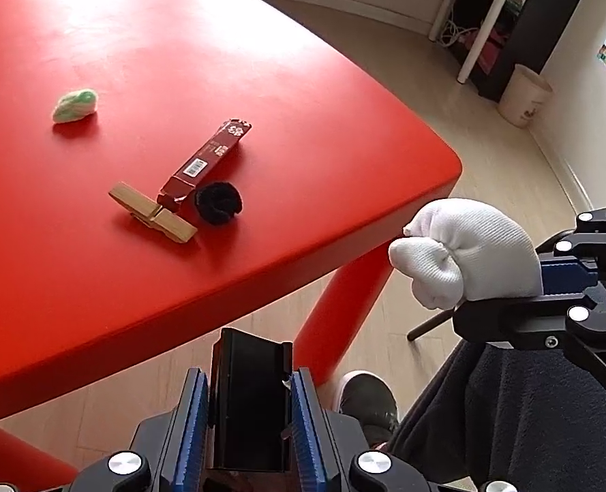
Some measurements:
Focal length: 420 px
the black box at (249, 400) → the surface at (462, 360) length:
26.9 cm.
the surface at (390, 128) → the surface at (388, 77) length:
133.1 cm.
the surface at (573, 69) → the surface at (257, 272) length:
179.7 cm.
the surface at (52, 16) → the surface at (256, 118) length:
33.3 cm.
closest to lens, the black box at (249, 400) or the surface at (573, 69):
The black box at (249, 400).
